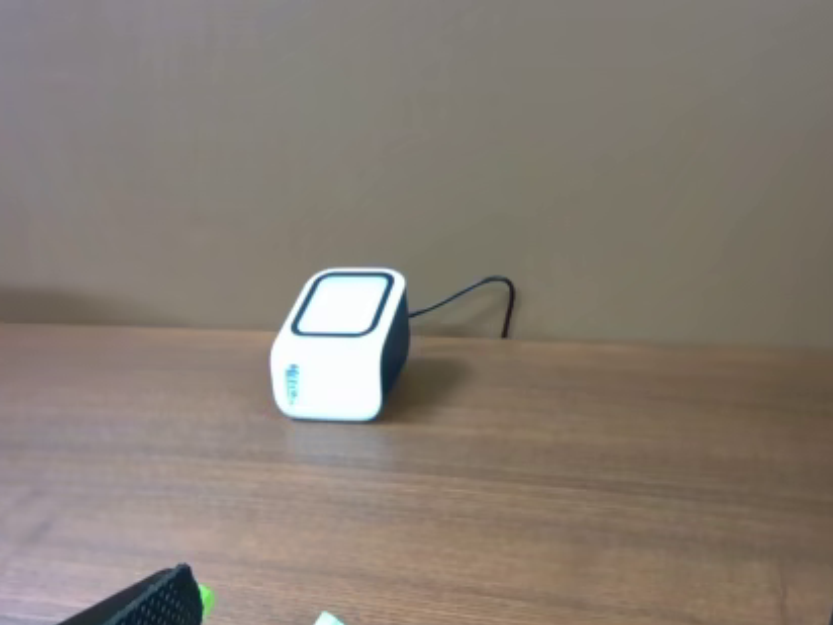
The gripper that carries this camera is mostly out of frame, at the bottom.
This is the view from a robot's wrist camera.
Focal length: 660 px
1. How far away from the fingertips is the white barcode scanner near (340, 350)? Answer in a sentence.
Measured from the fingertips, the white barcode scanner near (340, 350) is 42.1 centimeters away.
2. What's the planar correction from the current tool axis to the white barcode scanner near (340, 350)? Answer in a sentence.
The gripper should go 13.4 centimeters to the left and 12.6 centimeters down.
